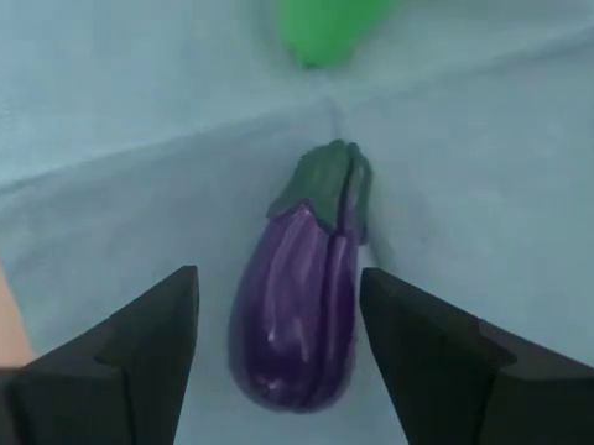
The end effector reaches the toy eggplant at x=292, y=322 with its fingertips after moving 0.001 m to the right, 0.006 m down and 0.007 m back.
